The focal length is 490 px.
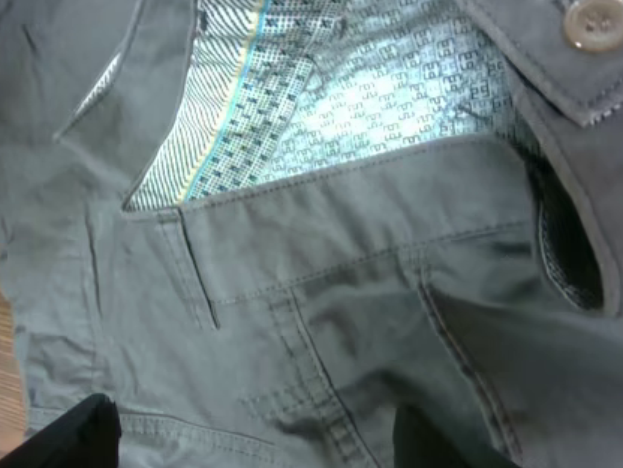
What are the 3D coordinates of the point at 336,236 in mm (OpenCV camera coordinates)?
(9, 1, 204)

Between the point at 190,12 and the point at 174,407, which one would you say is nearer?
the point at 190,12

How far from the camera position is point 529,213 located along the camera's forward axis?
17.6cm

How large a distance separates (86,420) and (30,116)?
0.252m

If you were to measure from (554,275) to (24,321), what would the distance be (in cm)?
28.3

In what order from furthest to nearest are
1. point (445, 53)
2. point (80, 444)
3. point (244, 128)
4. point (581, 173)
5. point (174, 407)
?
point (174, 407) > point (244, 128) > point (445, 53) > point (581, 173) > point (80, 444)

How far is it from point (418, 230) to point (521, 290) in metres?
0.042

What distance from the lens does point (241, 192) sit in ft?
0.694

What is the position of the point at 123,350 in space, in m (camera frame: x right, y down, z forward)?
(-0.106, 0.066, 0.262)

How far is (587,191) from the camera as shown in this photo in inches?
6.14

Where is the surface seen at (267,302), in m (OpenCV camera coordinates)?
(-0.021, 0.031, 0.223)

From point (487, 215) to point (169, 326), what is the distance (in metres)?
0.165

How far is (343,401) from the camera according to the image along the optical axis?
0.737 ft

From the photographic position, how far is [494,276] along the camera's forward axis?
0.185 m

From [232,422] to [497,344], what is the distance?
5.28 inches

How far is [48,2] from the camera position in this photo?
253mm

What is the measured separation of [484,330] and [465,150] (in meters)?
0.069

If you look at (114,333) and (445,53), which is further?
(114,333)

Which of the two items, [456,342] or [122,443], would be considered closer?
[456,342]

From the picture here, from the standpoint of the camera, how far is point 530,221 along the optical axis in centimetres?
17.4

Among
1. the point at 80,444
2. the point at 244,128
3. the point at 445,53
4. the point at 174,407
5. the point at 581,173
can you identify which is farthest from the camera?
the point at 174,407

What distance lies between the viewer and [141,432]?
261mm

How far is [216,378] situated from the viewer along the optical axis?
0.246 meters
